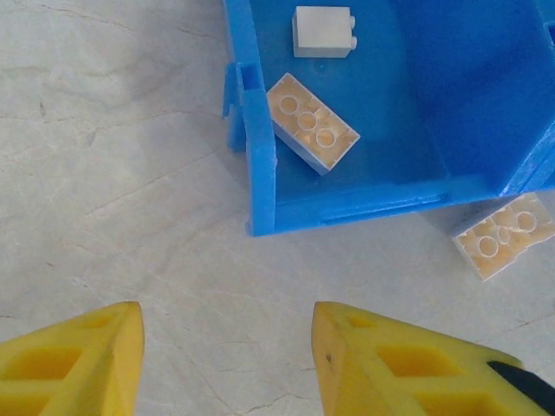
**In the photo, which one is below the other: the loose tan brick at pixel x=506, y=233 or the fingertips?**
The fingertips.

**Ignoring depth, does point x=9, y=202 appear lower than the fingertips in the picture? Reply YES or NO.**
NO.

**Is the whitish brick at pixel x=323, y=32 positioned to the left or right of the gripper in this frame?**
Right.

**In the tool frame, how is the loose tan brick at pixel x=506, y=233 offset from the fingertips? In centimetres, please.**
Right: 18.2 centimetres, down: 7.4 centimetres, forward: 14.3 centimetres.

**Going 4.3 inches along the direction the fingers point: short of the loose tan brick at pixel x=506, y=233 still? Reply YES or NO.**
YES.

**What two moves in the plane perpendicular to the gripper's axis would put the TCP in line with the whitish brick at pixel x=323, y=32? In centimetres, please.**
Right: 7.0 centimetres, up: 3.9 centimetres.

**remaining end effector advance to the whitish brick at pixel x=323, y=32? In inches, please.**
About 8.8 inches.

